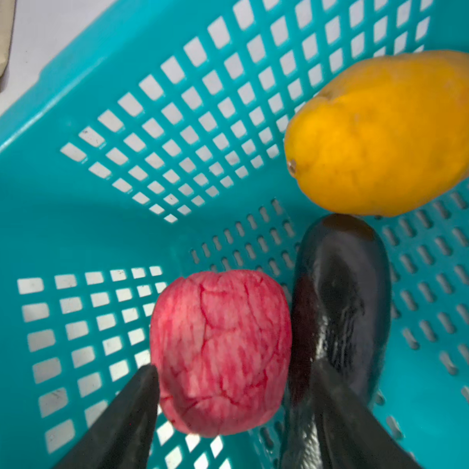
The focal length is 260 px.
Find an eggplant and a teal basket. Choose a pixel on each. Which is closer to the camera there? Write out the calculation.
Eggplant: pixel (341, 316), depth ≈ 10.6 cm
Teal basket: pixel (124, 184), depth ≈ 13.8 cm
Depths: 10.6 < 13.8
Closer: eggplant
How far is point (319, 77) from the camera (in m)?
0.122
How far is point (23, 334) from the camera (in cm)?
9.7
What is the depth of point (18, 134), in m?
0.098
